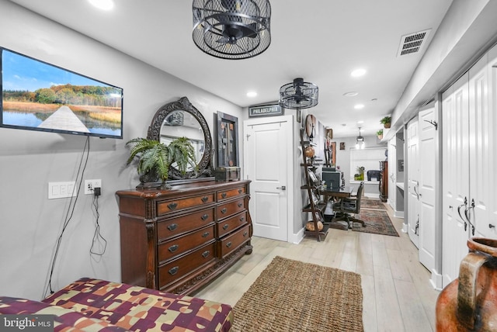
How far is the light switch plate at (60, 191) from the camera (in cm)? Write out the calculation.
Edge pixels: (47, 190), (76, 189)
Actual size ≈ 22.1 cm
Size in the image = √((76 − 47)² + (190 − 189)²) = 29 px
Focal length ≈ 210 px
Distance = focal length × actual size / size in the image = 210 × 22.1 / 29 = 160.0 cm
